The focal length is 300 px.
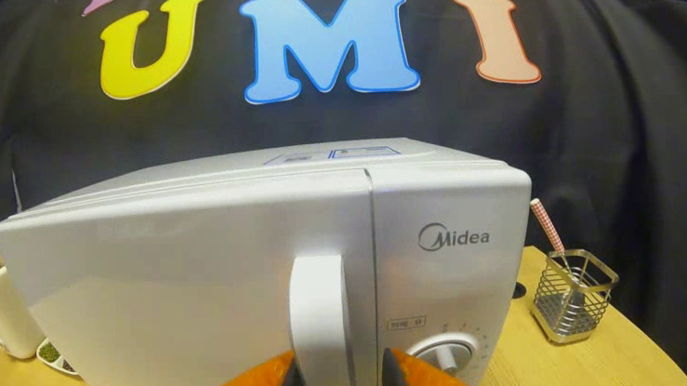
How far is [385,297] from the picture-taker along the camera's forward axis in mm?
124

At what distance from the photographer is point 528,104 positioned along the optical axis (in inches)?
21.47

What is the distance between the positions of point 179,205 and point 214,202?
0.056 ft

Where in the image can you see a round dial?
(445,352)

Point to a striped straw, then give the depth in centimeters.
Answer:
[549,228], 28.4 centimeters

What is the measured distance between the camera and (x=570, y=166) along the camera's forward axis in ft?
1.711

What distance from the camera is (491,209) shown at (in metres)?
0.117

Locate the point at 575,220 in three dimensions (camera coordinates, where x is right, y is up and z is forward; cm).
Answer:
(49.9, -4.8, 51.4)

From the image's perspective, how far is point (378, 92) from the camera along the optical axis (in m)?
0.568

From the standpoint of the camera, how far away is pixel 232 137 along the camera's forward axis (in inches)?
23.00

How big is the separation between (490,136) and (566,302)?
1.390 ft

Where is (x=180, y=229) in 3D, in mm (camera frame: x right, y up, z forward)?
(-70, -16, 117)

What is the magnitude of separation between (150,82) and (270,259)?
2.239ft

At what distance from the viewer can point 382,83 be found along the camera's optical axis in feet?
1.846

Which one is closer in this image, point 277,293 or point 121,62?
point 277,293

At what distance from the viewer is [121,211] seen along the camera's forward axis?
0.385 ft

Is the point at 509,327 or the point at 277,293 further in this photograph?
the point at 509,327

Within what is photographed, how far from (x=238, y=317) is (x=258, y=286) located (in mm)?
25

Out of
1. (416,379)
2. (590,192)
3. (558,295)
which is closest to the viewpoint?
(416,379)
